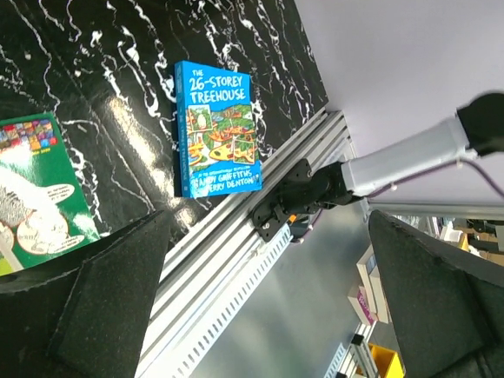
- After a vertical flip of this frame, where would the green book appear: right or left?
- left
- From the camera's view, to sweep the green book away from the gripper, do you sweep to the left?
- yes
